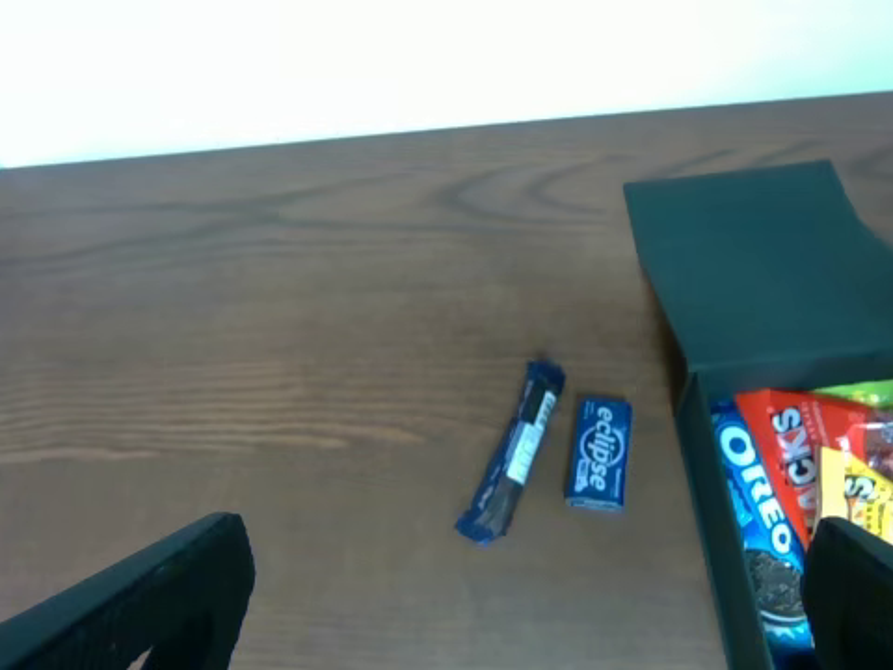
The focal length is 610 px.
Prompt: Compared to the blue Eclipse gum box @ 605,415, is the blue Oreo packet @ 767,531 more to the left or to the right in this photo?
Response: right

Prompt: To get to the blue Oreo packet in this view, which way must the dark blue foil-wrapped bar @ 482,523 slide, left or right?
Response: right

Prompt: The blue Eclipse gum box @ 605,415 doesn't move. Which direction in the frame, up or down, does the blue Oreo packet have to travel to reach it?
Response: up

Prompt: Relative to the photo, should the dark blue foil-wrapped bar be pushed down or up so it arrives at the blue Eclipse gum box @ 605,415?
Response: up

